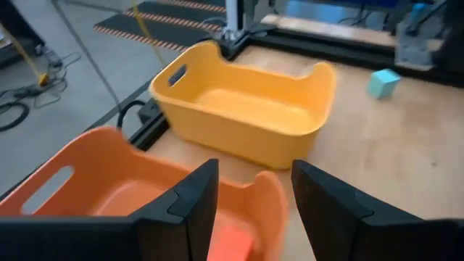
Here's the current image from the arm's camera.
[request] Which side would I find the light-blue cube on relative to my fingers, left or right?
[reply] right
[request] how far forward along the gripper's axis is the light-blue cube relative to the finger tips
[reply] 26.7 cm
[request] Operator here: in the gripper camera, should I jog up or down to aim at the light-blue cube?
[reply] up
